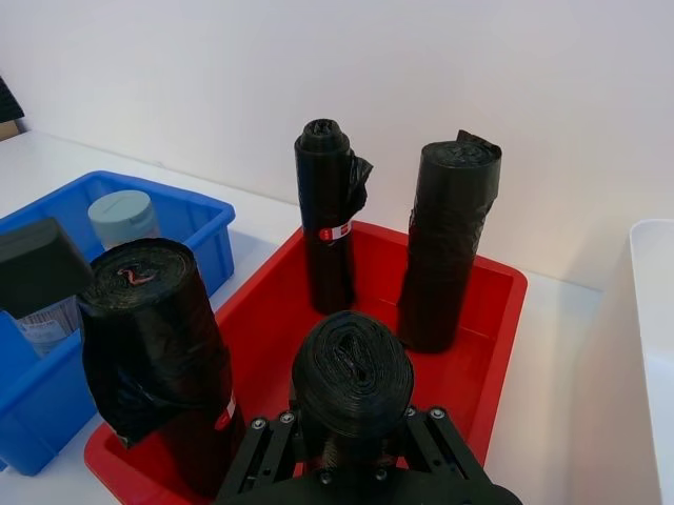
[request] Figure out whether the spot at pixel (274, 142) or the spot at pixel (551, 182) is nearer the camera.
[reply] The spot at pixel (551, 182)
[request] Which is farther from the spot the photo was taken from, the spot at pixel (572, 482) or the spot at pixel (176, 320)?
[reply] The spot at pixel (572, 482)
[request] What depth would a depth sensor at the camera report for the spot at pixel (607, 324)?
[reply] Roughly 10.1 inches
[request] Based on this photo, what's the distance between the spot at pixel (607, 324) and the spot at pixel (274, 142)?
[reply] Roughly 13.9 inches
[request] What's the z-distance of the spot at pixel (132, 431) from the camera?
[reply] Roughly 6.3 inches
